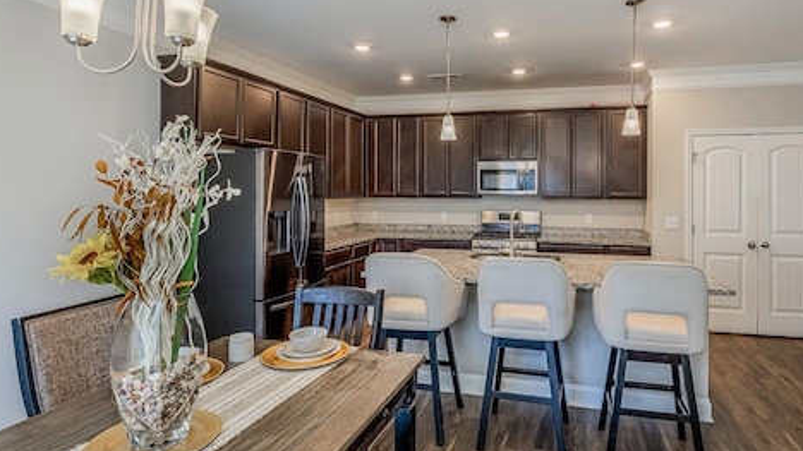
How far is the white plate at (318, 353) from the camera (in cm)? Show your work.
Endpoints: (277, 352), (341, 347)
True size: about 24.2 cm
Apparent size = sqrt((341 - 277)^2 + (352 - 347)^2) = 64 px
Focal length: about 470 px
Depth = focal length * true size / apparent size = 470 * 24.2 / 64 = 177.7 cm
